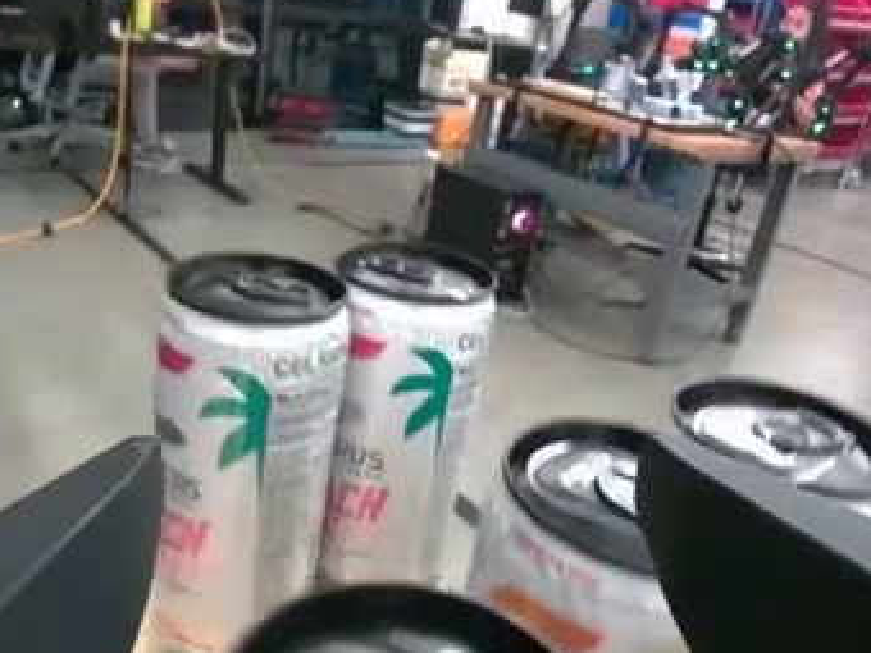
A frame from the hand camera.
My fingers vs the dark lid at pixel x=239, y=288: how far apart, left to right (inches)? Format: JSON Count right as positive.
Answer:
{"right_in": -1.6}
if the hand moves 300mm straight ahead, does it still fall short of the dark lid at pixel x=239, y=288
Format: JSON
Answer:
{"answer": false}
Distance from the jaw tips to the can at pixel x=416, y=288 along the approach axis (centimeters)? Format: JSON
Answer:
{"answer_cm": 15.4}
